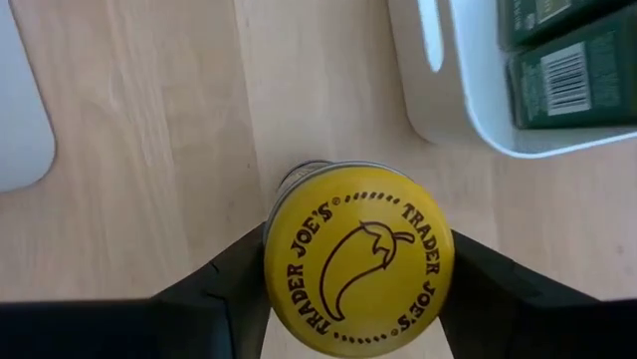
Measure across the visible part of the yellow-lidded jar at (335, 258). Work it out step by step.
True size ≈ 4.7 cm
Opposite edges: (264, 255), (453, 264)
Size in pixels = √((453 − 264)² + (264 − 255)²) = 189 px
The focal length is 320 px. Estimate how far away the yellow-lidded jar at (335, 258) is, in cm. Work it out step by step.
Distance = focal length × true size ÷ size in pixels = 320 × 4.7 ÷ 189 = 8.0 cm
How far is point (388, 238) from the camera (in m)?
0.077
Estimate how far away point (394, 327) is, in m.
0.079
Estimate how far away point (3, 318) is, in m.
0.036
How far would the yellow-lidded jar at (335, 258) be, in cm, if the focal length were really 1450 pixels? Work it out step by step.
Distance = focal length × true size ÷ size in pixels = 1450 × 4.7 ÷ 189 = 36.1 cm
